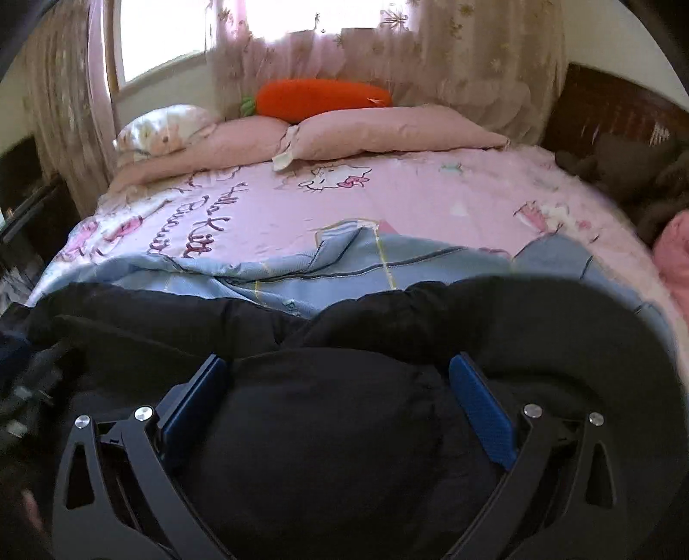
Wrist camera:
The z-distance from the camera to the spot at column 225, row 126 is 0.70 metres.
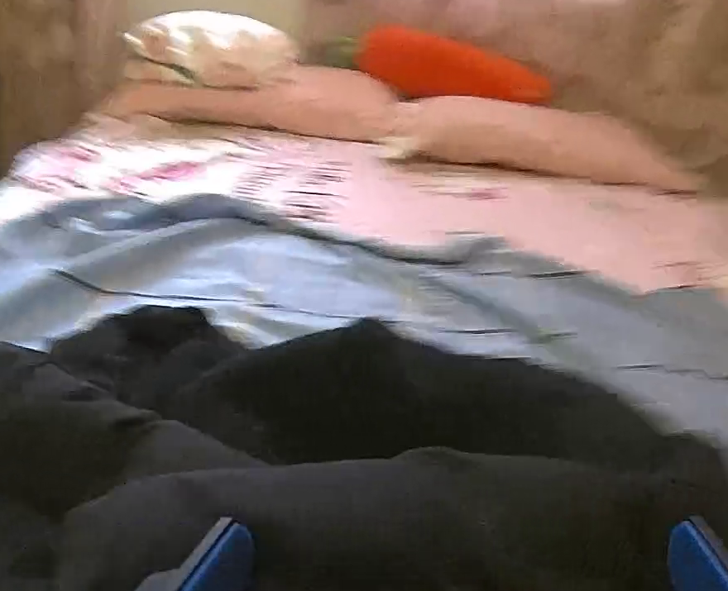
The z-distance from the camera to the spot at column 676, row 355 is 0.50 metres.
